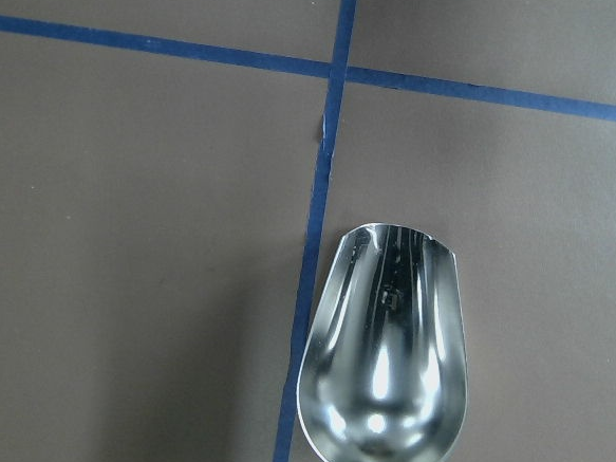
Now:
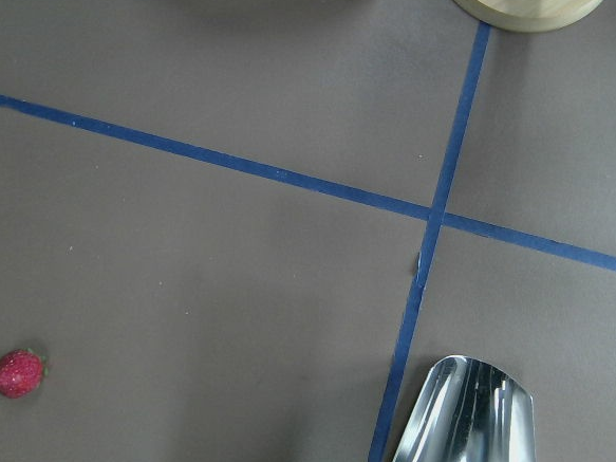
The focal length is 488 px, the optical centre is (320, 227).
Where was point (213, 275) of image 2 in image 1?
[92, 170]
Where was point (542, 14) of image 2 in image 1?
out of view
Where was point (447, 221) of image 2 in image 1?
[351, 76]
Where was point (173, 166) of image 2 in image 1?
[25, 49]
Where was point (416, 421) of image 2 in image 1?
[332, 299]
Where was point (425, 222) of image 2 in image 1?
[326, 80]
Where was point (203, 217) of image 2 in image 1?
[69, 105]
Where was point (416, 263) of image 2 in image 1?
[321, 128]
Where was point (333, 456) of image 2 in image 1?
[252, 347]
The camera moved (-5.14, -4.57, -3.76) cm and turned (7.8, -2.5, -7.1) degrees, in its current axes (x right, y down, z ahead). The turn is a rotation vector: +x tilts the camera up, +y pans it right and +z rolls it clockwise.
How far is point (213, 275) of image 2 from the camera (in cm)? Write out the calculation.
In image 1: (92, 170)
Lens distortion: small
Without the rotation = (92, 170) rotated by (-7.8, 2.5, 7.1) degrees = (124, 211)
Disparity in x = 124 − 213 = -89 px
Pixels from centre = 124 − 320 = -196 px
Depth = (focal length × move right − pixels from centre × move ahead) ÷ disparity = (488 × (-5.14) − (-196) × (-3.76)) ÷ (-89) = (-2508.32 − 736.96) ÷ (-89) = -3245.28 ÷ (-89) = 36.5 cm
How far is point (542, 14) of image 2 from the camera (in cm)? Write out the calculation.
In image 1: out of view, so can't triangulate
Depth by eye ≈ 37.4 cm
